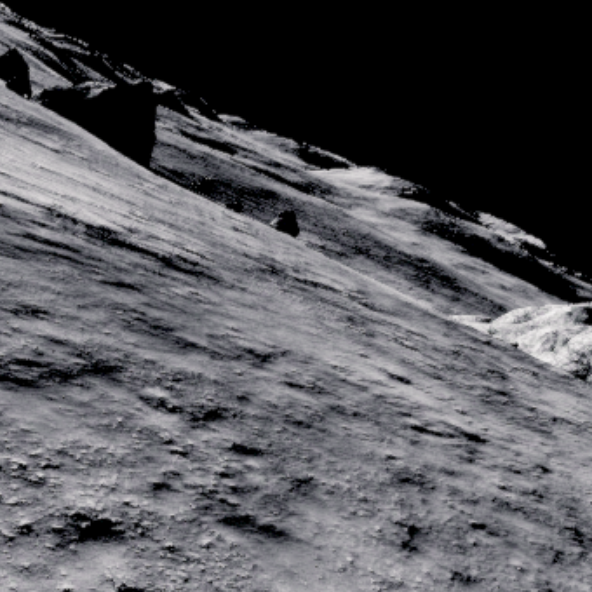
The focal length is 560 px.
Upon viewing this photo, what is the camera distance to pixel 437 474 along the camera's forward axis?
1267 centimetres

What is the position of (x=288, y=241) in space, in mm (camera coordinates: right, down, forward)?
(-656, -3227, 34695)

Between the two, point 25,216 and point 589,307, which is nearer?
point 25,216

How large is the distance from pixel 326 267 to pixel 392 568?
24246 mm

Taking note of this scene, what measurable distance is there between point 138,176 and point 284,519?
27733 mm

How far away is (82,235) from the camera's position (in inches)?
667

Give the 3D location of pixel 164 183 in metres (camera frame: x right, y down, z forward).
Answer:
(-8.24, -6.83, 34.36)

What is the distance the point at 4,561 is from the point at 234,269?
682 inches

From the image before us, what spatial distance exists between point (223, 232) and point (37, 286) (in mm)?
16683

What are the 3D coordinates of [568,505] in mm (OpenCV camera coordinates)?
(6817, 5387, 14734)

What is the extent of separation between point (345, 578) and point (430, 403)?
10.5 m

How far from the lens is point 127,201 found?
24.9m

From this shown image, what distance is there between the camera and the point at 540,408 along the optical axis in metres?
23.4

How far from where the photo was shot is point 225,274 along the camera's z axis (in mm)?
20712

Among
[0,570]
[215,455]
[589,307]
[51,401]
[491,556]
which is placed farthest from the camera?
[589,307]

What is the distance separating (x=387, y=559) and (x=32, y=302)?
27.3 ft

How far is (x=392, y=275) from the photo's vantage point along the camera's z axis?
79856mm

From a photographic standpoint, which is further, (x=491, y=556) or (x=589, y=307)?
(x=589, y=307)

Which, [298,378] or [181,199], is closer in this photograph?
[298,378]

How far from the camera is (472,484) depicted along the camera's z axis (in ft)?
42.8

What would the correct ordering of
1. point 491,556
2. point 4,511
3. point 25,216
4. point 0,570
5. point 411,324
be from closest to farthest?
point 0,570
point 4,511
point 491,556
point 25,216
point 411,324

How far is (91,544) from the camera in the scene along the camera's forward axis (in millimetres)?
5936

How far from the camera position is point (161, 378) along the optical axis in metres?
10.6
